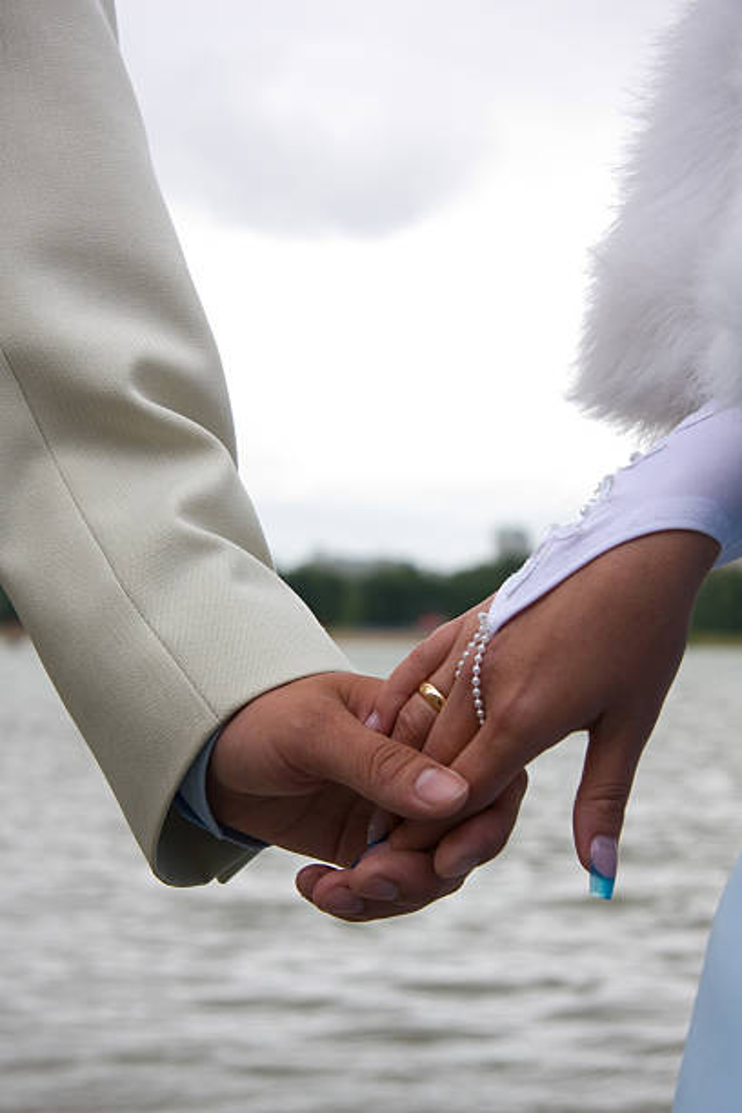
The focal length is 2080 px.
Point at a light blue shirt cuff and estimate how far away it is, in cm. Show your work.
Position in the image: (200, 802)
Edges: (190, 766), (255, 852)
Size in pixels = √((255 − 190)² + (852 − 766)²) = 108 px
Real size ≈ 4.6 cm
Distance = focal length × real size ÷ size in pixels = 2080 × 4.6 ÷ 108 = 88.6 cm
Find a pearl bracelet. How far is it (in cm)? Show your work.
Position in the image: (477, 664)
Edges: (479, 722), (481, 611)
Size in pixels = √((481 − 479)² + (722 − 611)²) = 111 px
Real size ≈ 4.1 cm
Distance = focal length × real size ÷ size in pixels = 2080 × 4.1 ÷ 111 = 76.8 cm
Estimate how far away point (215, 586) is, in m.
0.869
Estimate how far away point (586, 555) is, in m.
0.718
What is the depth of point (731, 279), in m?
0.653
